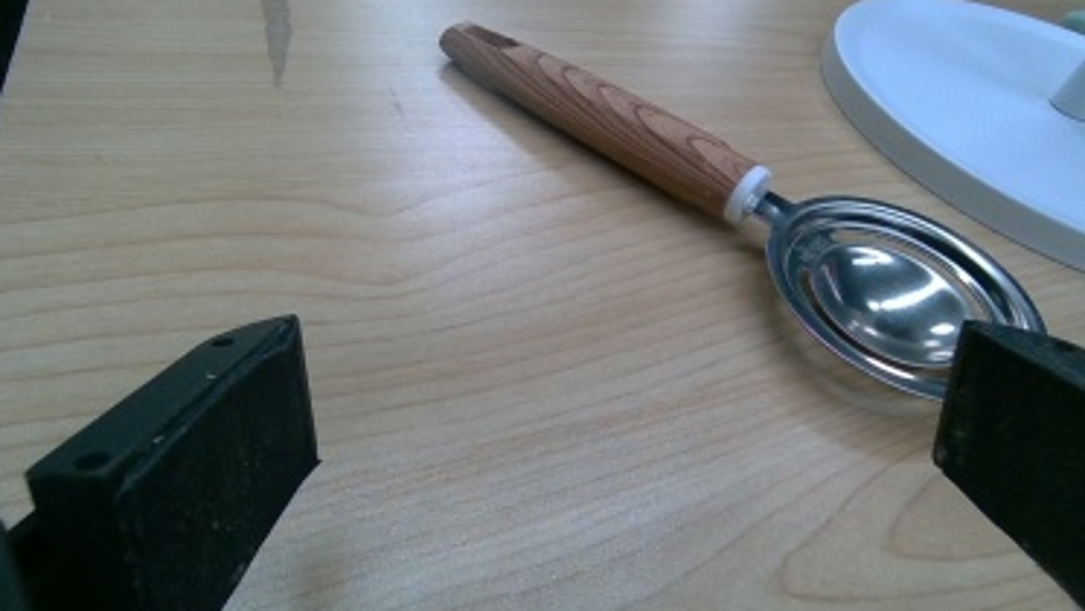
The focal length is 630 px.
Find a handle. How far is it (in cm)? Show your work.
Location: (650, 141)
Opposite edges: (586, 143), (615, 87)
Apparent span = √((615 - 586)² + (143 - 87)²) = 63 px
True span ≈ 1.9 cm
Depth = focal length × true span / apparent span = 630 × 1.9 / 63 = 19.0 cm
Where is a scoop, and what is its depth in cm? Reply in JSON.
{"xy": [882, 277], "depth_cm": 16.6}
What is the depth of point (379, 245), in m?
0.158
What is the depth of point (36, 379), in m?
0.120
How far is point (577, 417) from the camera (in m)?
0.136
